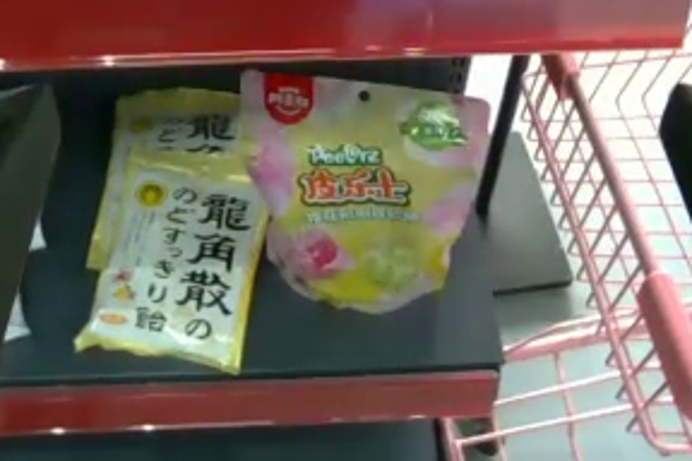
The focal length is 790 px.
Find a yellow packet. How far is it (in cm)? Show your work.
Pixel: (179, 274)
Edge pixels: (157, 354), (195, 153)
Size in the image = √((195 − 157)² + (354 − 153)²) = 205 px
Real size ≈ 17.9 cm
Depth = focal length × real size ÷ size in the image = 790 × 17.9 ÷ 205 = 69.0 cm
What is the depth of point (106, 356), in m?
0.621
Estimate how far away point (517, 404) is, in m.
1.056
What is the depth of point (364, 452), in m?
0.952
